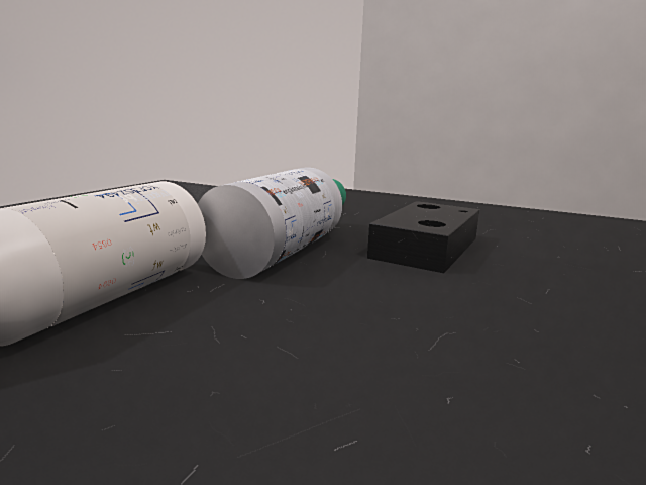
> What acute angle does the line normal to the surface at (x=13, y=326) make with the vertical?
63°.
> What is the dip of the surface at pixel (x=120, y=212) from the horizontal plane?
42°.
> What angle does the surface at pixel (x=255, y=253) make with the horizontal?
90°.
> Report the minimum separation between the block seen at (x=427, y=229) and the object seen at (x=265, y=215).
3.3 centimetres.
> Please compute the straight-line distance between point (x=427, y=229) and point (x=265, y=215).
12.1 centimetres.
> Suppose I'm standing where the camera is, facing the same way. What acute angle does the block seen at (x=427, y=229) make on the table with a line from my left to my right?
61°.
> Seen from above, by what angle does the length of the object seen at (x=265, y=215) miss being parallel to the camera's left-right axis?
67°.
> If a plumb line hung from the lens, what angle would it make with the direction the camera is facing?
74°.
